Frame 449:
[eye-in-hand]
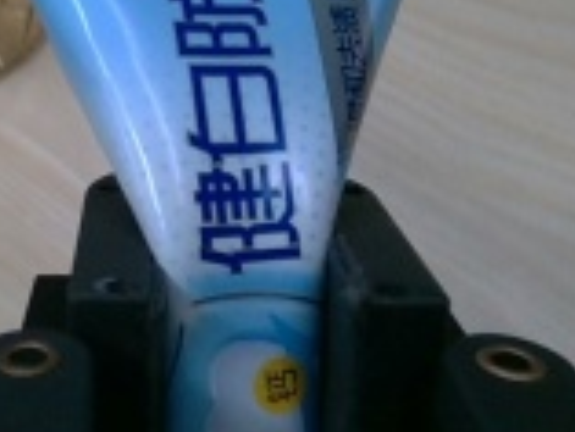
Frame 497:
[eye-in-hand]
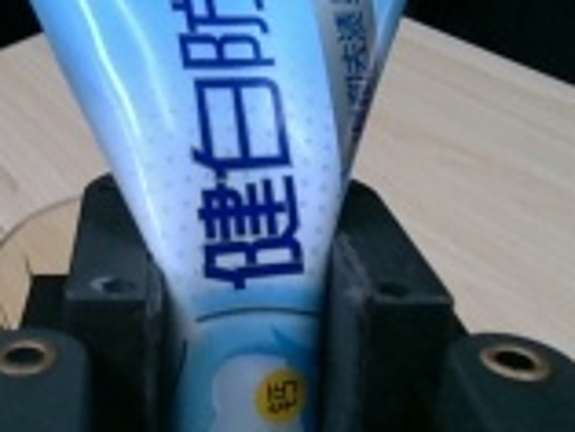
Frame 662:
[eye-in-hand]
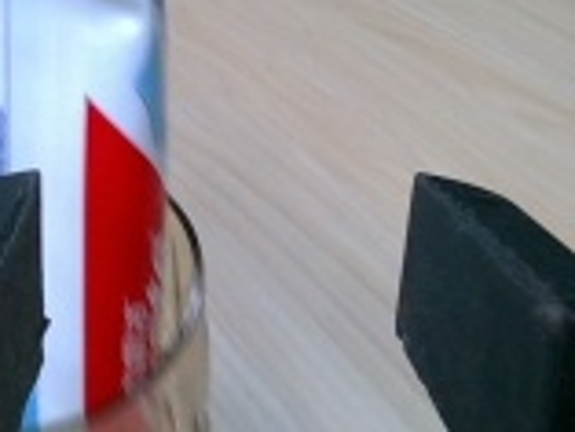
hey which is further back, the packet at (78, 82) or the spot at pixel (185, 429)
spot at pixel (185, 429)
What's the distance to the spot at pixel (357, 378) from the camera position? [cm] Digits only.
26.7
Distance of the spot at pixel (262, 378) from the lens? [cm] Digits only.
26.4
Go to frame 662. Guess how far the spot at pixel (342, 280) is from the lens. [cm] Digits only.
29.3
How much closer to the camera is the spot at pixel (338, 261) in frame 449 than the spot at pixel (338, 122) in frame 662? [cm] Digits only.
26.6
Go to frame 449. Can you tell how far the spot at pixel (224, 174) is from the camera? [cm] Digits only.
8.5
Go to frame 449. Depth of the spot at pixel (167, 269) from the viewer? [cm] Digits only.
8.3
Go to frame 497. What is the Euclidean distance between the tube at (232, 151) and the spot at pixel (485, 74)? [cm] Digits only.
47.0
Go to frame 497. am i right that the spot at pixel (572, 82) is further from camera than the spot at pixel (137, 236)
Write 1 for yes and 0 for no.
1
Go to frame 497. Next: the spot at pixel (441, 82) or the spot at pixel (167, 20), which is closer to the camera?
spot at pixel (167, 20)
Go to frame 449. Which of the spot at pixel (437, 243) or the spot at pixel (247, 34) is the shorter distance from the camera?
spot at pixel (247, 34)
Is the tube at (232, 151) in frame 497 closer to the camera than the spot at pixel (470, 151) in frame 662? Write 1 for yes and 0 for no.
1
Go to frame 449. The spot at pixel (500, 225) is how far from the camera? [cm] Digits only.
22.1
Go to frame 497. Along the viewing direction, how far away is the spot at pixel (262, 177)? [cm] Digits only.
8.6
